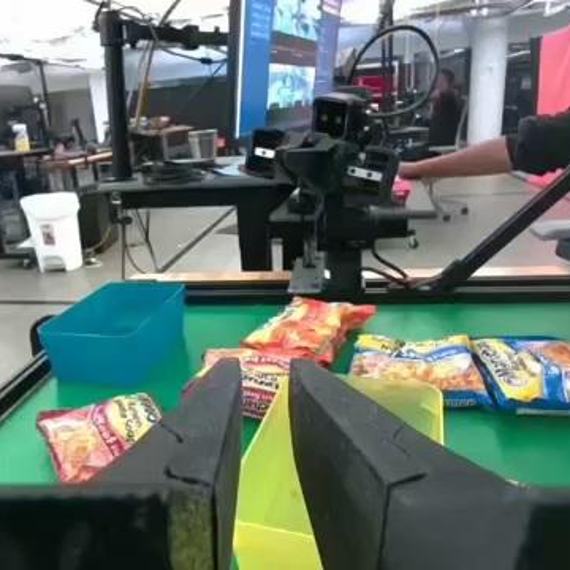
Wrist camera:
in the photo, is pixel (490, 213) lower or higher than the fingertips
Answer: In the photo, pixel (490, 213) appears higher than the fingertips.
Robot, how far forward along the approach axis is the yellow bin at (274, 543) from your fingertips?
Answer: The yellow bin at (274, 543): 0.123 m.
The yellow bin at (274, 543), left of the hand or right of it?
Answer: It's right for the yellow bin at (274, 543).
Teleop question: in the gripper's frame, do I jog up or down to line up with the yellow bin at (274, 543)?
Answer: You'd move down.
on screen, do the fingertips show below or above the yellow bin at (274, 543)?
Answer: The fingertips appear above the yellow bin at (274, 543) in the picture.
